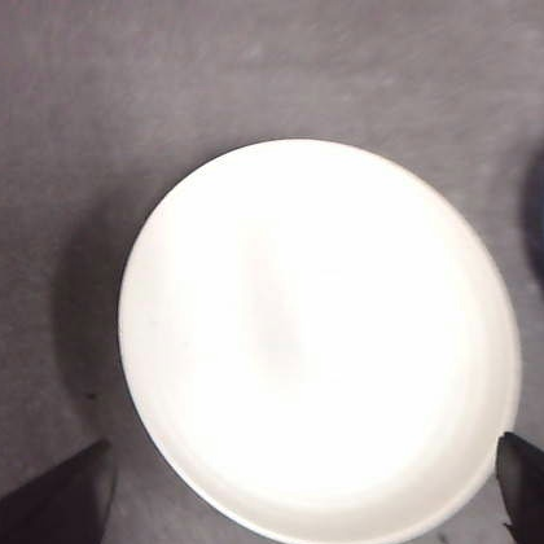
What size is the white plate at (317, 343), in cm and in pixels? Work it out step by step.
Real size: about 20.2 cm
Edges: (167, 193), (470, 496)
Size in pixels = sqrt((470 - 167)^2 + (496 - 193)^2) = 429 px
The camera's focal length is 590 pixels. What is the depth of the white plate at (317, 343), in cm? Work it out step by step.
Depth = focal length * real size / size in pixels = 590 * 20.2 / 429 = 27.8 cm
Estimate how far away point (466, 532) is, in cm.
30.2
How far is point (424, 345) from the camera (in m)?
0.32
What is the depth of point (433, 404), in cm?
30.8
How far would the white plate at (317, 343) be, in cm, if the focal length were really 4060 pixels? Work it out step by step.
Depth = focal length * real size / size in pixels = 4060 * 20.2 / 429 = 191.2 cm
